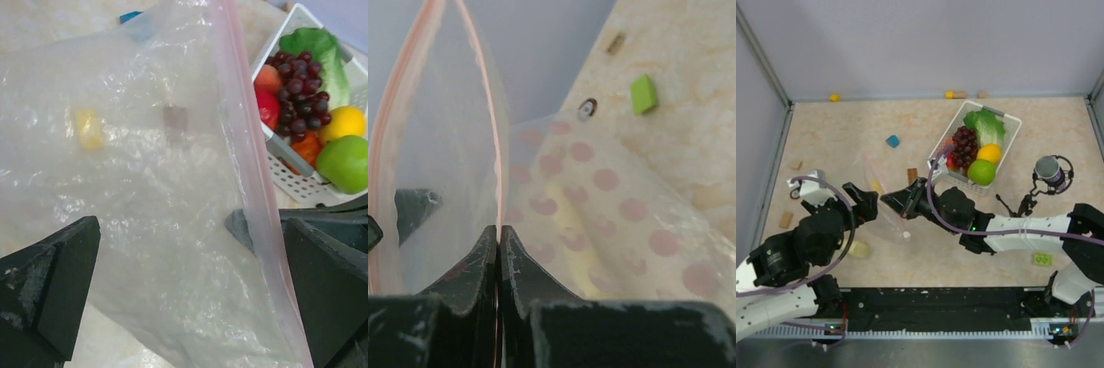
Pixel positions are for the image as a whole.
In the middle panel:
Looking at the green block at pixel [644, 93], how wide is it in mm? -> 29mm
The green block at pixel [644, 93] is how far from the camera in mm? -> 400mm
